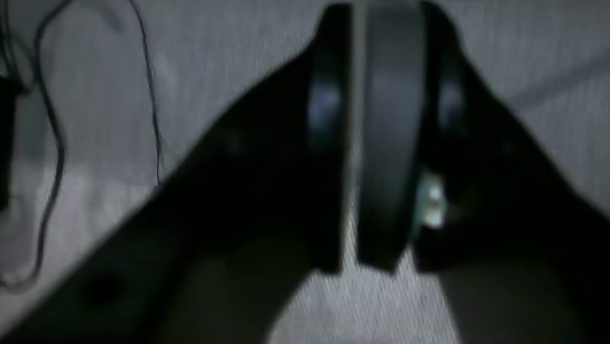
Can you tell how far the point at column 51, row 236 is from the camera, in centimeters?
~80.2 centimeters
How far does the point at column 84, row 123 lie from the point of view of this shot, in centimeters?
~76.0 centimeters
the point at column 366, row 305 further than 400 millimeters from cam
yes
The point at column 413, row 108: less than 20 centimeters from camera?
yes
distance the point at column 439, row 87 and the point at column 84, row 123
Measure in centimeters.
~72.4 centimeters
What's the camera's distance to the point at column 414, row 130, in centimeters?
~8.9 centimeters
